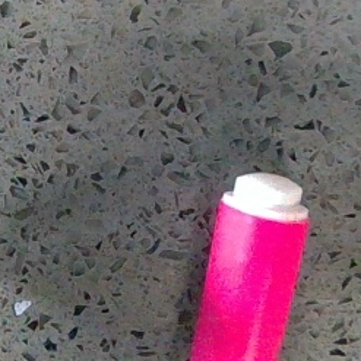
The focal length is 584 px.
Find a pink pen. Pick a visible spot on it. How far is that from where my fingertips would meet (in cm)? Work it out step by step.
Where the fingertips would meet: pixel (207, 262), depth ≈ 10.0 cm
Pink pen: pixel (241, 329), depth ≈ 9.7 cm
Forward = object depth − fingertip depth = 9.7 − 10.0 = -0.3 cm
Right of the fingertips ≈ 0.6 cm
Down from the fingertips ≈ 1.1 cm
Straight-line distance = √(forward² + right² + down²) = √((-0.3)² + 0.6² + 1.1²) = 1.3 cm
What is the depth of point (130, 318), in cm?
10.9
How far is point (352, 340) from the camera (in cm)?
10.7
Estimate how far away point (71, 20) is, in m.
0.106
